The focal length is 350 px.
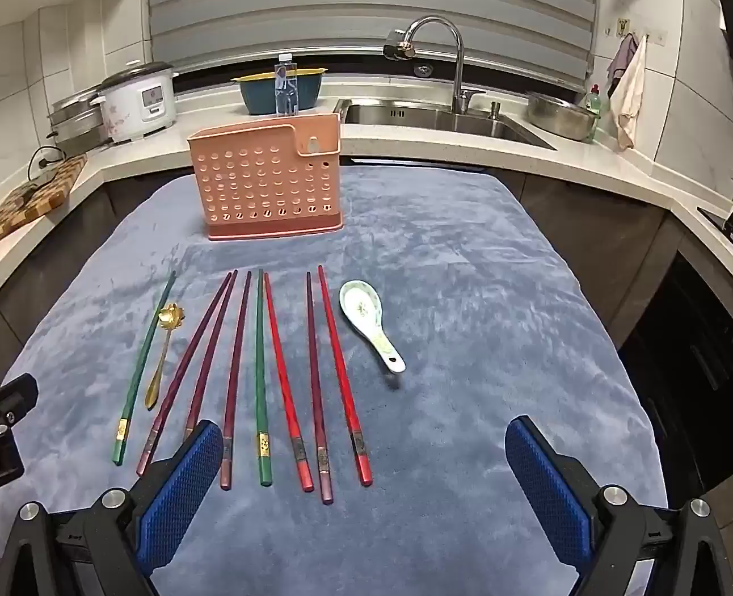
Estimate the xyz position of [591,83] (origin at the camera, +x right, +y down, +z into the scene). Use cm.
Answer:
(87.0, -86.1, 97.3)

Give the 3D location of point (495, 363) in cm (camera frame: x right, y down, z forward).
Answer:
(11.0, 5.5, 28.4)

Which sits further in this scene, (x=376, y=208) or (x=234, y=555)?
(x=376, y=208)

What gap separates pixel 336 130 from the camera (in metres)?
0.415

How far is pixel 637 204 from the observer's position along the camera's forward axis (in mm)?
719

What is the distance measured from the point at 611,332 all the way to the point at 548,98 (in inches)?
33.58

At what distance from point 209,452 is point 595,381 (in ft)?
1.019

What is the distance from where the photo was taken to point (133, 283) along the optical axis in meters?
0.366

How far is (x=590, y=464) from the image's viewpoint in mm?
206

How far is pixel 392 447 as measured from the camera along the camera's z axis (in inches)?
9.00

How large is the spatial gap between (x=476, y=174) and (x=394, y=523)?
637 mm

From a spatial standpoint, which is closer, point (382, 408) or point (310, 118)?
point (382, 408)

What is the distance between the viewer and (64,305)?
1.115ft

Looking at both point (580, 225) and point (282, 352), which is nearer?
point (282, 352)

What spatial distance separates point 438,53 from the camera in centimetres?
100.6

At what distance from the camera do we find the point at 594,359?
11.20 inches

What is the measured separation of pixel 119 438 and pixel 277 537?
15.3 cm

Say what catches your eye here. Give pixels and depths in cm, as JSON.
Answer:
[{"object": "pink perforated utensil holder", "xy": [270, 183], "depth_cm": 39.8}, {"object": "white ceramic spoon", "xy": [372, 322], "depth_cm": 31.5}, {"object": "gold spoon", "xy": [162, 351], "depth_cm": 28.8}, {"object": "blue cloth", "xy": [477, 314], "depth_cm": 33.0}]
